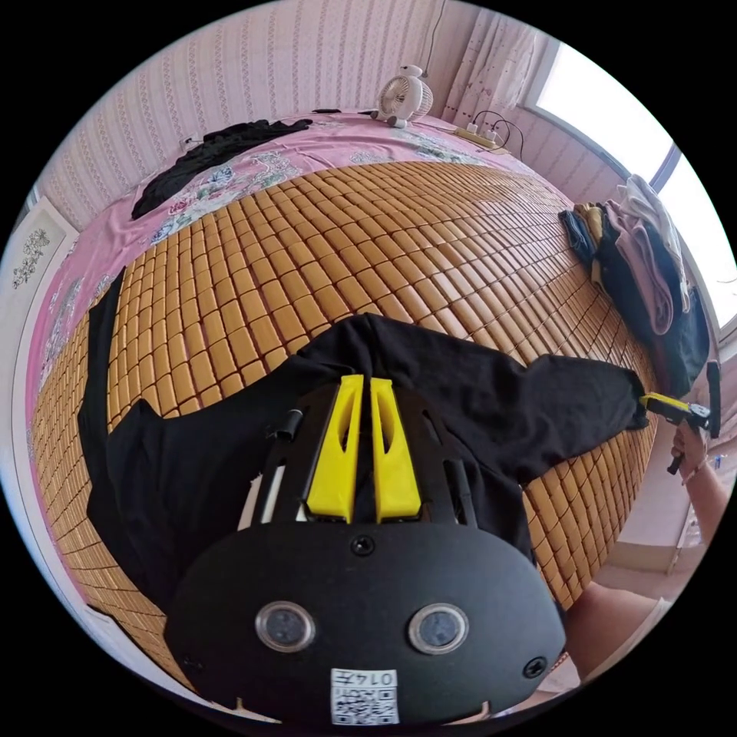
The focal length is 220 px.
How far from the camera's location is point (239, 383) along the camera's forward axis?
18.7cm

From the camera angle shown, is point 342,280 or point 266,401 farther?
point 342,280

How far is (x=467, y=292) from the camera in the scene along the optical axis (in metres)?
0.24

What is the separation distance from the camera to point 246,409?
0.574 ft

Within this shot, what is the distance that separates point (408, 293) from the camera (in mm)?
234

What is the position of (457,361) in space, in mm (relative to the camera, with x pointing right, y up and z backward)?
(90, 14, -209)

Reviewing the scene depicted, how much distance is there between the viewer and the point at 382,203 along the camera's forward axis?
0.949 ft

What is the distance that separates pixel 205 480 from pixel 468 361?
0.28 metres

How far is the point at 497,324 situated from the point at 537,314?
9.4cm

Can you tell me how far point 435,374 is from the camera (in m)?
0.20

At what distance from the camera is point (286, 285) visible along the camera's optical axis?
224 mm

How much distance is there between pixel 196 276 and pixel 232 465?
25.3 cm

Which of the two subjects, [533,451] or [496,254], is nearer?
[533,451]

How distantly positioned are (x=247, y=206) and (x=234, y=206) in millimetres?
36

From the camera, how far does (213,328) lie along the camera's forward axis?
0.661 feet

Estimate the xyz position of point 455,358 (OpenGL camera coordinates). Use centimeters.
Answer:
(8.7, 1.8, -21.0)

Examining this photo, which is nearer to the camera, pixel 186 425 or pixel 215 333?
pixel 186 425

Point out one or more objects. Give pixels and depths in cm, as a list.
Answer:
- black shirt (475, 399): 19.8 cm
- mat (322, 253): 24.2 cm
